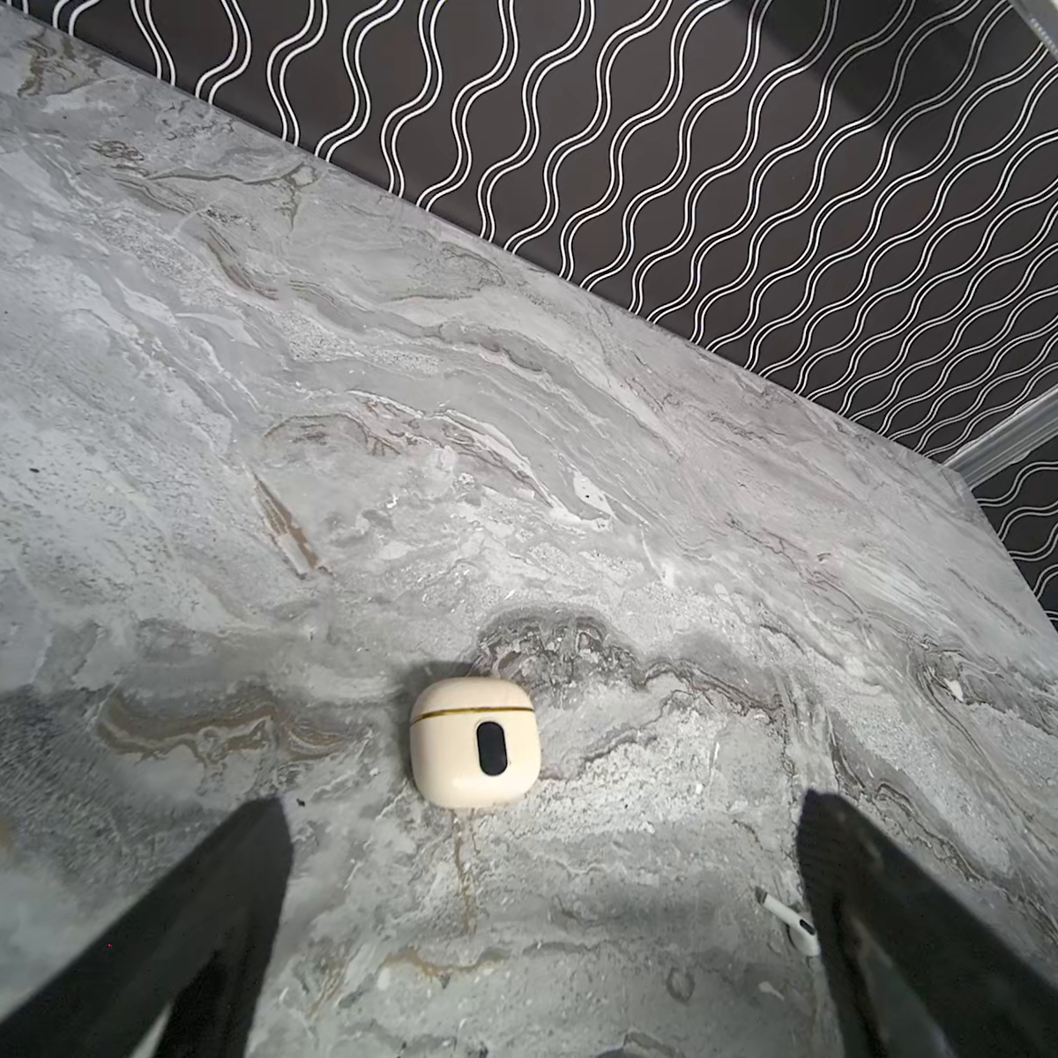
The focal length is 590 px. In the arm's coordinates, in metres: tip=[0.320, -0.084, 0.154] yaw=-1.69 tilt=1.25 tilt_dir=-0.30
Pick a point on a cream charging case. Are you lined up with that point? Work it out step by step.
Cream charging case: pixel (472, 714)
Spot straight below the gripper: (316, 955)
Gap right in the picture ≈ 0.036 m
Gap up in the picture ≈ 0.071 m
Picture right, in the arm's axes = (cos(yaw), sin(yaw)) = (cos(-1.69), sin(-1.69)) = (-0.119, -0.993)
Picture up, in the arm's axes = (-sin(yaw), cos(yaw)) = (0.993, -0.119)
Move = gap right × picture right + gap up × picture up = 0.036 × (-0.119, -0.993) + 0.071 × (0.993, -0.119) = (0.066, -0.044) m
New position = tip + move = (0.320, -0.084) + (0.066, -0.044) = (0.386, -0.128) m
Length of the move = √(0.066² + (-0.044)²) = 0.079 m
Lined up (within 0.02 m)? 0.079 ≥ 0.02, so no
